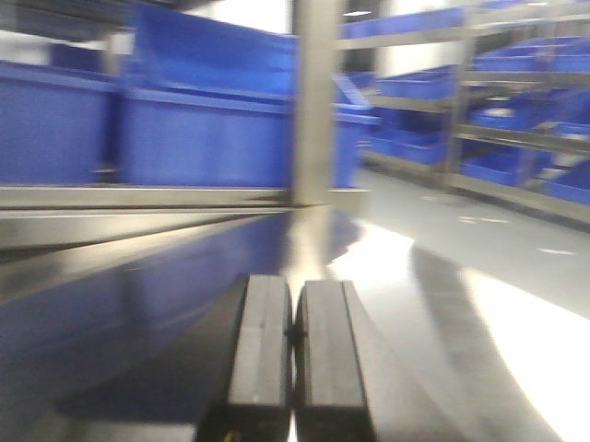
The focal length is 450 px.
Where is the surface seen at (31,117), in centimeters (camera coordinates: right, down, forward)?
(-35.6, -11.8, 65.2)

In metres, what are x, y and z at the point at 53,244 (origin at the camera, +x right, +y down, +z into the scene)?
(-0.293, 0.055, 0.586)

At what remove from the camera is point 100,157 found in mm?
715

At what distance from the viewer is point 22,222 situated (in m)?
0.563

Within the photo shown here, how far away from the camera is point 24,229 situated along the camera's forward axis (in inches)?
22.31

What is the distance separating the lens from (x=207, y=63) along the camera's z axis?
95.9 cm

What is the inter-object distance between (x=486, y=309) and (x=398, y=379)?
401 millimetres

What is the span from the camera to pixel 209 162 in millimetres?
746

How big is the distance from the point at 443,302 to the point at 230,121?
0.434 m

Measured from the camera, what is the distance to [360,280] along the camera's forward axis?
483mm

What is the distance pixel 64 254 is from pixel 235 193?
269mm

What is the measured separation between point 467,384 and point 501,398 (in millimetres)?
22

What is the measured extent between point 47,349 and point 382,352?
346 mm

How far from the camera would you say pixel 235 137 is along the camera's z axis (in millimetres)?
751

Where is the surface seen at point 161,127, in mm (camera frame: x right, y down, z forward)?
(-187, -113, 701)

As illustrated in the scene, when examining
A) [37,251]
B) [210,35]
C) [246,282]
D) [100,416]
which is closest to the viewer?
[100,416]

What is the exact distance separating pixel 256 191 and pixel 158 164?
16.7 cm

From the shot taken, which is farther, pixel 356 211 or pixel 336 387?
pixel 356 211

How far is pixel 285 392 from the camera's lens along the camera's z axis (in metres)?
0.075

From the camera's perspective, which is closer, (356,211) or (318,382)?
(318,382)

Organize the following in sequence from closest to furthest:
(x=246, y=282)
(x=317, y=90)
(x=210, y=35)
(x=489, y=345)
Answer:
1. (x=246, y=282)
2. (x=489, y=345)
3. (x=317, y=90)
4. (x=210, y=35)

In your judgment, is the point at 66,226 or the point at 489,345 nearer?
the point at 489,345

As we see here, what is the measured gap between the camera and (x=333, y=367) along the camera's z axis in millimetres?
79
